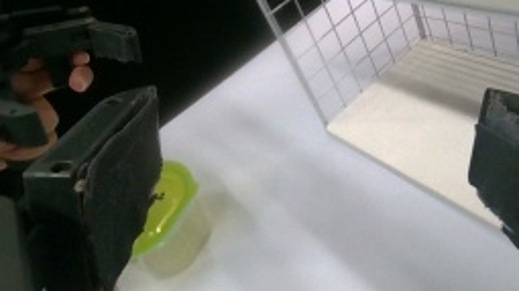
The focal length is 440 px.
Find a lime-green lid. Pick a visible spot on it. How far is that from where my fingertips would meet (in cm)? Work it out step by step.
Where the fingertips would meet: pixel (306, 129), depth ≈ 11.2 cm
Lime-green lid: pixel (178, 186), depth ≈ 39.1 cm
Ahead = object depth - fingertip depth = 39.1 - 11.2 = 27.9 cm
Right of the fingertips ≈ -9.1 cm
Down from the fingertips ≈ 7.1 cm
Total distance = √(ahead² + right² + down²) = √(27.9² + (-9.1)² + 7.1²) = 30.2 cm
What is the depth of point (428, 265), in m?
0.309
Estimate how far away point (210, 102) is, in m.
0.602
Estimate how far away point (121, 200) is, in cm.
7.9
